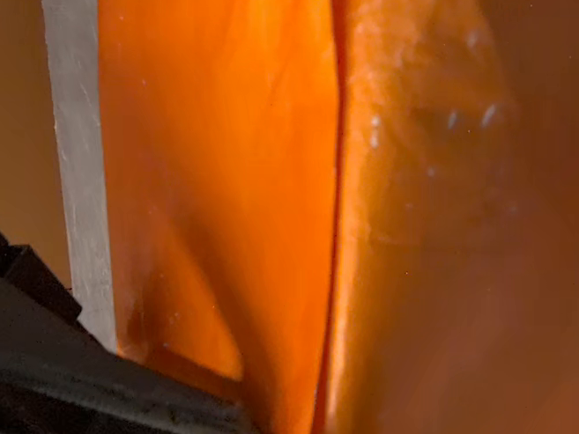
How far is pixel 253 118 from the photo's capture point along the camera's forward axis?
3.94 inches

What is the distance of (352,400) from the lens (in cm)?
9.1

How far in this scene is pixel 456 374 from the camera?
98mm

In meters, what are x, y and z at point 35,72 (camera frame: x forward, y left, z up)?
(0.710, 0.285, 0.154)

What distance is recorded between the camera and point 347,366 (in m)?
0.09

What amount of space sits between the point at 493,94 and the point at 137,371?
0.09 metres

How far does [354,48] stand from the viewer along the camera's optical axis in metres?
0.08

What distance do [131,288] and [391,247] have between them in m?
0.11

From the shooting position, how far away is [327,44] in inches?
3.13

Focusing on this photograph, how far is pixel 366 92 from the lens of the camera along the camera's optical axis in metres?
0.08

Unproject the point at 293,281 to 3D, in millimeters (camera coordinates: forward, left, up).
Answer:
(98, -1, -10)

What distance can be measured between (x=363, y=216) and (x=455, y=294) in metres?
0.02

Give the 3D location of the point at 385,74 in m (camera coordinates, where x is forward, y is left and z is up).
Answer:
(0.077, -0.013, 0.017)

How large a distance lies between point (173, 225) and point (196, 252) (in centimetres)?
1.4

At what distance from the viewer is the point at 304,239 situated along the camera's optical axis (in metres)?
0.09

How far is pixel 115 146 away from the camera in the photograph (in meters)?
0.18
